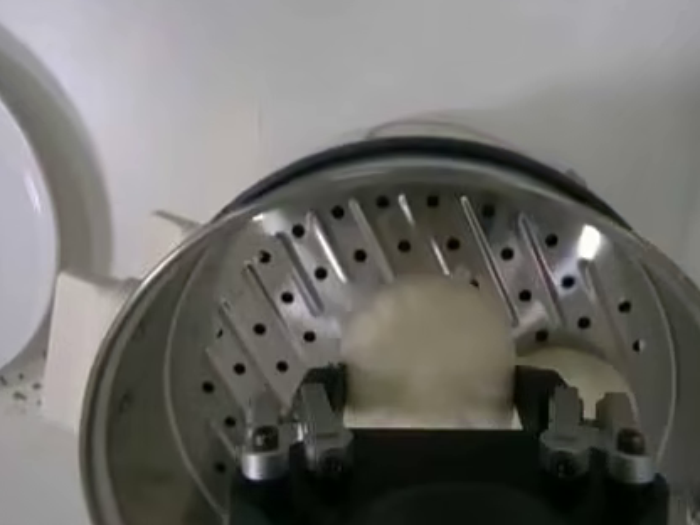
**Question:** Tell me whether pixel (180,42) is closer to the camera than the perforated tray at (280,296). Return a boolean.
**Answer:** false

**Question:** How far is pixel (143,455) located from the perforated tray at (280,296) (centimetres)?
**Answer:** distance from pixel (143,455) to the perforated tray at (280,296) is roughly 10.8 centimetres

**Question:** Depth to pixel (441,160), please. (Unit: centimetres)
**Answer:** Pixel (441,160) appears at a camera distance of 20.0 centimetres.

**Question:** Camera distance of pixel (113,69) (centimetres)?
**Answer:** The z-distance from the camera to pixel (113,69) is 40.9 centimetres.

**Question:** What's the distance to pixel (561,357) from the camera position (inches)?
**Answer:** Pixel (561,357) sits 10.8 inches from the camera.

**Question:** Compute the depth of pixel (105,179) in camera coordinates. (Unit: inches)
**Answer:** Pixel (105,179) has a depth from the camera of 17.3 inches.

